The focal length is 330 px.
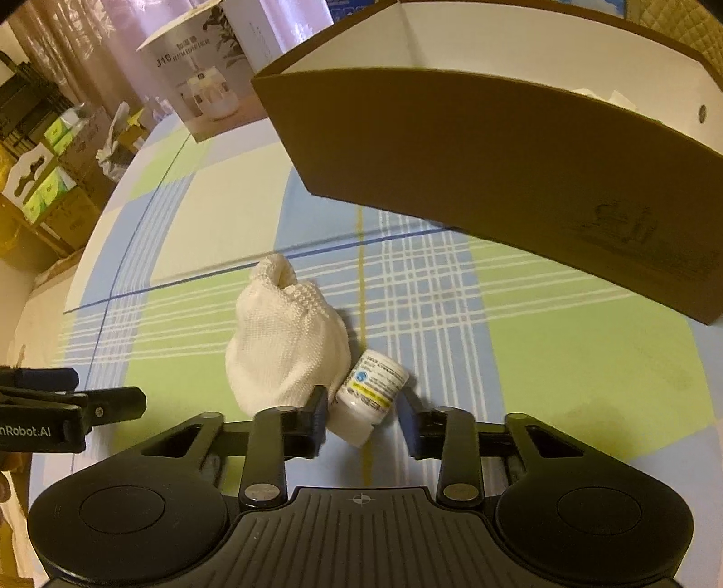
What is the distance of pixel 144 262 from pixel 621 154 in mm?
402

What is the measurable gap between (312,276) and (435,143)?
12.4 centimetres

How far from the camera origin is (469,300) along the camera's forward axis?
199 mm

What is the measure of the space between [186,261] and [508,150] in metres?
0.278

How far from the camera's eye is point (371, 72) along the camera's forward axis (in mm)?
145

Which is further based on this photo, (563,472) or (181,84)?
(181,84)

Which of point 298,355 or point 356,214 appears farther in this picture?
point 356,214

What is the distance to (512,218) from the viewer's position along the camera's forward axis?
18.8cm

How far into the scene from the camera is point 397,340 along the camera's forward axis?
198 mm

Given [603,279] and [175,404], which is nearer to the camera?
[603,279]

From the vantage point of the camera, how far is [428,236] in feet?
0.757

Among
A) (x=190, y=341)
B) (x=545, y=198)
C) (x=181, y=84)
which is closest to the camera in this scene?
(x=545, y=198)

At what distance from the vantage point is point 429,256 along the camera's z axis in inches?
8.74

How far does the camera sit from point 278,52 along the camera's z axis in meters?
0.396

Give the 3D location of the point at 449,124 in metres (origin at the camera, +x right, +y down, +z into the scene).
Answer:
(0.044, -0.086, 0.152)

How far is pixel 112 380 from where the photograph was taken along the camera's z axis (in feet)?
0.793

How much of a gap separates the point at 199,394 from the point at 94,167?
3.531 ft

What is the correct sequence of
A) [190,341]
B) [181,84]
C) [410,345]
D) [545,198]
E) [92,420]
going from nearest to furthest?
[92,420], [545,198], [410,345], [190,341], [181,84]

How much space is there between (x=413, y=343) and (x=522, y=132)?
130mm

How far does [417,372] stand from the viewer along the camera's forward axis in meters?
0.185

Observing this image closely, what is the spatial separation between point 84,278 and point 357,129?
15.97 inches

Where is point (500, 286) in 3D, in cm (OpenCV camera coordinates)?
(8.6, -0.5, 19.8)

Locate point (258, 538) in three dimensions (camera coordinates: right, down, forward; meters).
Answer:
(-0.017, 0.039, 0.042)
